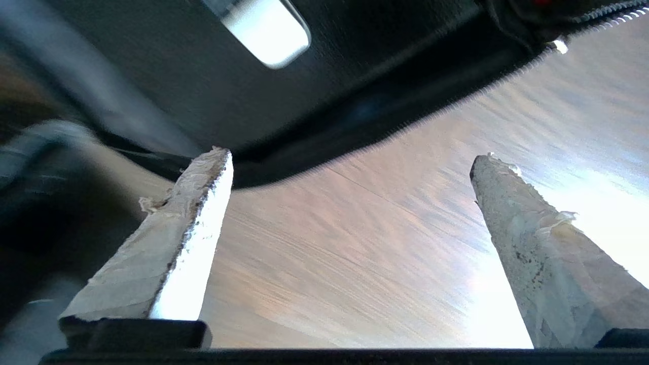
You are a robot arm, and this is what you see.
Determine whether the spot at pixel (32, 285) is located at a distance greater than 70 cm from the camera.
Answer: No
Estimate the camera's range to the spot at pixel (611, 152). Answer in cm. Use a full sentence.
Answer: The image puts the spot at pixel (611, 152) at a depth of 30.7 cm.
How far is the spot at pixel (619, 96) from where the picture was taken? Answer in cm. Use a full sentence.
Answer: The camera is separated from the spot at pixel (619, 96) by 27.4 cm.
Is the spot at pixel (544, 188) more in the foreground than the spot at pixel (490, 282)?
Answer: Yes
i need the depth for the spot at pixel (248, 324)
Answer in cm. Use a full sentence.
Answer: The spot at pixel (248, 324) has a depth from the camera of 64.8 cm.
how far away is the spot at pixel (258, 249) from the camera in this shot
Answer in cm. Use a full sentence.
Answer: Judging by eye, the spot at pixel (258, 249) is 48.1 cm from the camera.
Between the spot at pixel (248, 324) and the spot at pixel (490, 282), what's the distance? Answer in cm. Use a full sentence.
Answer: The spot at pixel (248, 324) and the spot at pixel (490, 282) sit about 45.2 cm from each other.
Measure the spot at pixel (544, 188) to the spot at pixel (32, 285), straight line. Answer in cm. Use a full sentence.
Answer: The straight-line distance between the spot at pixel (544, 188) and the spot at pixel (32, 285) is 51.9 cm.
